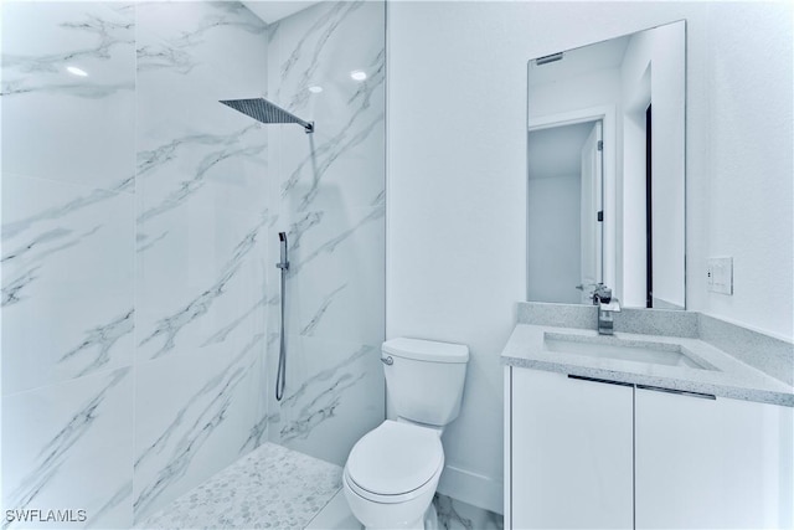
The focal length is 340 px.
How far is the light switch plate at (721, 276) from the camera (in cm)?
109.4
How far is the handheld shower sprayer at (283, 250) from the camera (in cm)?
195.1
